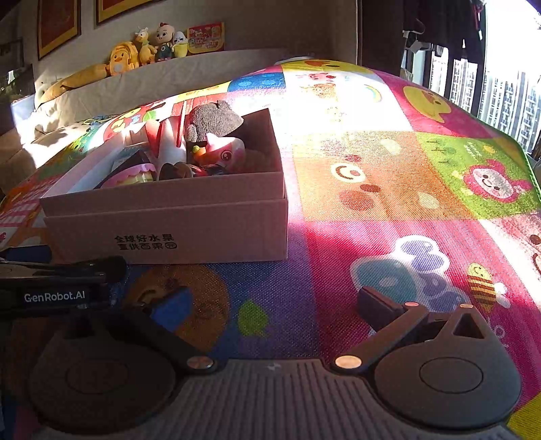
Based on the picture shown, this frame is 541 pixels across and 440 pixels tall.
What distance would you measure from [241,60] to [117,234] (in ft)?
4.545

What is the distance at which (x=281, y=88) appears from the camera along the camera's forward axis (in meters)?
0.379

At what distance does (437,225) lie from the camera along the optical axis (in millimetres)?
209

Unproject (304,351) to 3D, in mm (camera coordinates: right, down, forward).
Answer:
(17, 68, 128)

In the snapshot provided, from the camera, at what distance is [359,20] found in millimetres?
761

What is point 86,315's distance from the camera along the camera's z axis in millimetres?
67

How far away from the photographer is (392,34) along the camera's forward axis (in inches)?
34.71

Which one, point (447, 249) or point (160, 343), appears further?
point (447, 249)

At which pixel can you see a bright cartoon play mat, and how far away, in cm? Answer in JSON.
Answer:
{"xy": [388, 176], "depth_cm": 28.5}

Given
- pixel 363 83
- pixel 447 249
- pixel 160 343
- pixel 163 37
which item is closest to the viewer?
pixel 160 343

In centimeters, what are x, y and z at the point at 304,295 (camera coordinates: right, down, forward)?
(2.0, 4.3, 15.8)

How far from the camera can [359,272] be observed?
17.1 cm

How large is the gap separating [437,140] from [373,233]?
0.869 feet

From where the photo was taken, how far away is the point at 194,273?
0.567 feet

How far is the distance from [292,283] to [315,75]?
42.0cm

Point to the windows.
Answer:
[500,97]

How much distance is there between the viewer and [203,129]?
0.239 metres

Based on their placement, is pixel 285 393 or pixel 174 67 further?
pixel 174 67

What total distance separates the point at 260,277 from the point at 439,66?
3.912 m
